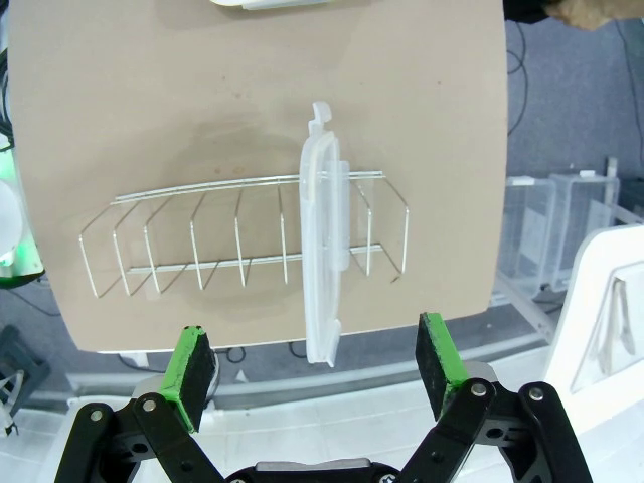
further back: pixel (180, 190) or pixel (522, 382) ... Pixel (522, 382).
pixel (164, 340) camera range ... 0.44 m.
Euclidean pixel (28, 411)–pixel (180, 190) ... 2.16 m.
